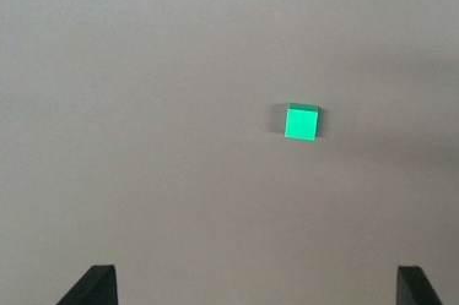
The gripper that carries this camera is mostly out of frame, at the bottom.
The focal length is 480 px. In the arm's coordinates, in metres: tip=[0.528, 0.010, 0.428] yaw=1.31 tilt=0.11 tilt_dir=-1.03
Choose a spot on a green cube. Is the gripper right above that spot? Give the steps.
Green cube: at (302, 115)
Where the gripper would land: (306, 113)
Gap right in the picture ≈ -0.005 m
Gap up in the picture ≈ -0.002 m
Picture right, in the arm's axes = (cos(yaw), sin(yaw)) = (cos(1.31), sin(1.31)) = (0.258, 0.966)
Picture up, in the arm's axes = (-sin(yaw), cos(yaw)) = (-0.966, 0.258)
Move = gap right × picture right + gap up × picture up = -0.005 × (0.258, 0.966) + (-0.002) × (-0.966, 0.258) = (0.001, -0.005) m
New position = tip + move = (0.528, 0.010) + (0.001, -0.005) = (0.529, 0.005) m
Length of the move = √(0.001² + (-0.005)²) = 0.005 m
Lined up (within 0.02 m)? 0.005 < 0.02, so yes
